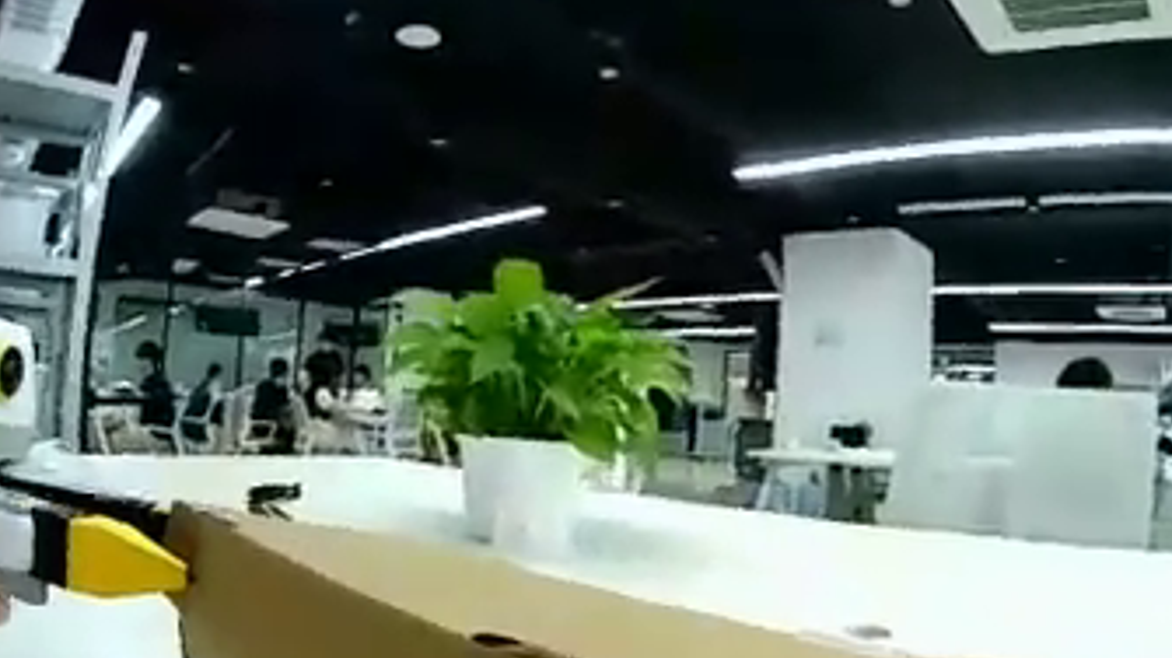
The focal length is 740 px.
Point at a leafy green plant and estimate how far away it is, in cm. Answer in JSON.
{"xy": [523, 362], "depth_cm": 80.1}
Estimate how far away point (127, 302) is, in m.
4.68
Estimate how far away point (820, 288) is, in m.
5.15
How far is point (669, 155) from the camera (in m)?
4.36
